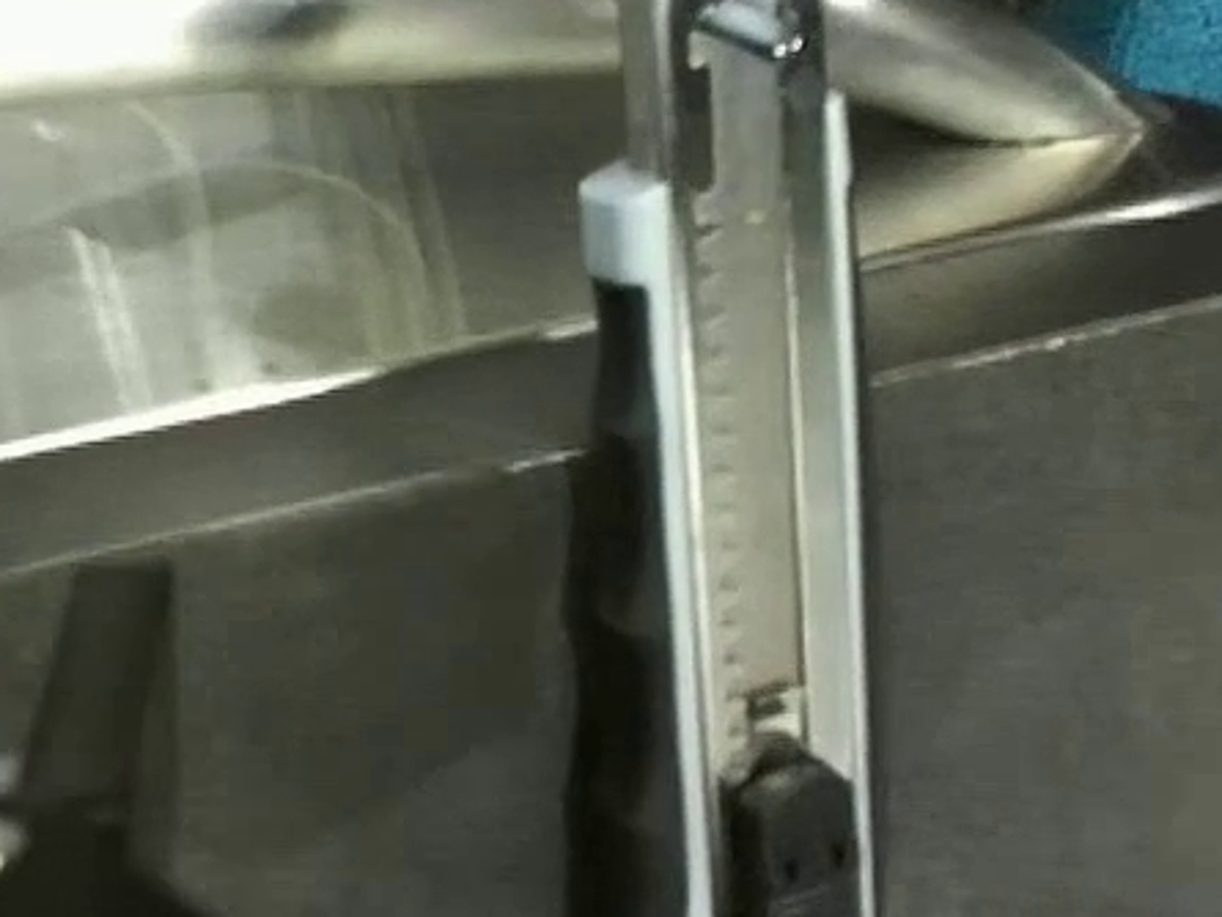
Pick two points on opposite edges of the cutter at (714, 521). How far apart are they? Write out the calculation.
True size: about 3.6 cm
Edge pixels: (571, 515), (865, 529)
Apparent size = sqrt((865 - 571)^2 + (529 - 515)^2) = 294 px
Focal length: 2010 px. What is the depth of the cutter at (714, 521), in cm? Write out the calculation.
Distance = focal length * true size / apparent size = 2010 * 3.6 / 294 = 24.6 cm
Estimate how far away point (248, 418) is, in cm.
26.1
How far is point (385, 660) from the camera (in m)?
0.248
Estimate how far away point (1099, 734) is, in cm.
29.4
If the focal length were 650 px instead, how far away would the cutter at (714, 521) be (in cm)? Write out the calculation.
Distance = focal length * true size / apparent size = 650 * 3.6 / 294 = 8.0 cm
